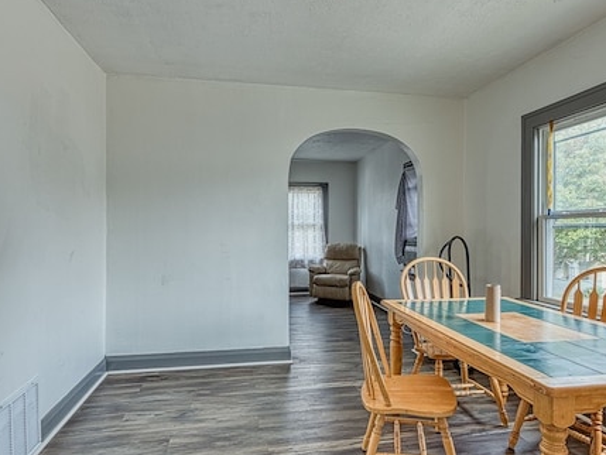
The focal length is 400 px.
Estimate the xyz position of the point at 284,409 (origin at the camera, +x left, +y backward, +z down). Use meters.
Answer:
(0.12, -2.71, 1.22)

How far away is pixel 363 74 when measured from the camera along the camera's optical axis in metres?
3.41

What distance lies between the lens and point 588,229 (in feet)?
9.01

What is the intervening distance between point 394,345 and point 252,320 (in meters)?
1.65

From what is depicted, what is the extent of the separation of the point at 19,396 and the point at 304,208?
20.2 feet

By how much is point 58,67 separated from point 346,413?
9.42 feet

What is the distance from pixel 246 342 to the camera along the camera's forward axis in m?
3.63

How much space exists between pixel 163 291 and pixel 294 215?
4483 mm

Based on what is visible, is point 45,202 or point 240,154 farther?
point 240,154

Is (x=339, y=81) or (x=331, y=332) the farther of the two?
(x=331, y=332)

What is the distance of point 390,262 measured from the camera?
607 cm

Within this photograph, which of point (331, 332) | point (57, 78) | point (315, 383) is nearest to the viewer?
point (57, 78)

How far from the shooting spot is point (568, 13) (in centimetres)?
244

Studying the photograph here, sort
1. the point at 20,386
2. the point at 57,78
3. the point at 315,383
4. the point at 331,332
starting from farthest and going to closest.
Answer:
the point at 331,332 → the point at 315,383 → the point at 57,78 → the point at 20,386

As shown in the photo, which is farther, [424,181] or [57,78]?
[424,181]

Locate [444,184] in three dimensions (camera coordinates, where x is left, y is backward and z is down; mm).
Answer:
(-1404, -4043, -428)

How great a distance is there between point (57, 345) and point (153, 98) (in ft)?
6.94

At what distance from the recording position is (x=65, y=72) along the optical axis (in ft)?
8.59

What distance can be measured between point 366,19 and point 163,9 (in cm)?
123

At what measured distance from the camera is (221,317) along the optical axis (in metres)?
3.58

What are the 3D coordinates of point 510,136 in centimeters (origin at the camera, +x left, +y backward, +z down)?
(-173, -340, -76)

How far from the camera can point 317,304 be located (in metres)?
6.66

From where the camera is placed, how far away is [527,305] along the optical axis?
2.40 metres
